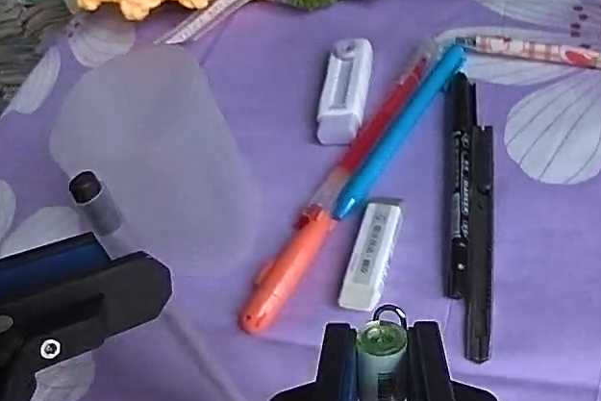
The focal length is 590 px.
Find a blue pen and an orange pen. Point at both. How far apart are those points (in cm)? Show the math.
Blue pen: pixel (360, 187), depth ≈ 29.8 cm
Orange pen: pixel (279, 278), depth ≈ 27.0 cm
Offset across the image ≈ 5.6 cm
Depth offset = 29.8 - 27.0 = 2.8 cm
Straight-line distance = √(offset across the image² + depth offset²) = √(5.6² + 2.8²) = 6.3 cm
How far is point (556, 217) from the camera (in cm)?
27.6
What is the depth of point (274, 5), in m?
0.424
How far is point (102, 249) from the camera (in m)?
0.145
